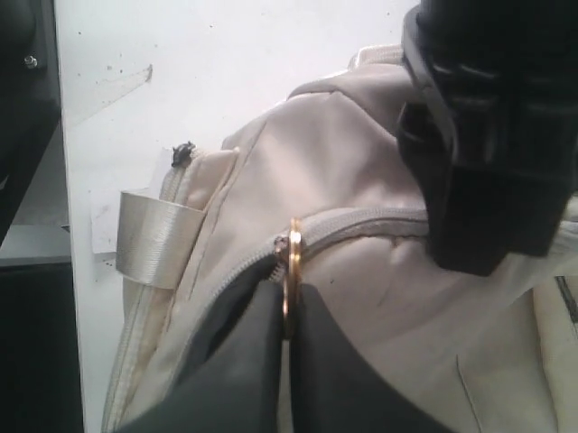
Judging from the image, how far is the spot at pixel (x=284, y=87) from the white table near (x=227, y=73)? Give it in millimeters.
52 millimeters
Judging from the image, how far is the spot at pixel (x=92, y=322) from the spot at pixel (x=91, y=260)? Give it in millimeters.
46 millimeters
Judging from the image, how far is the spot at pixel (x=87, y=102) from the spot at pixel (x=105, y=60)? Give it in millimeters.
40 millimeters
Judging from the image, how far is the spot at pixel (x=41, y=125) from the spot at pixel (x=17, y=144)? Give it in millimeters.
23 millimeters
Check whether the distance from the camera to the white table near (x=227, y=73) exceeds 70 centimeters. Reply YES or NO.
NO
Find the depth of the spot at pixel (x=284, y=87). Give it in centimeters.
40.1 centimeters
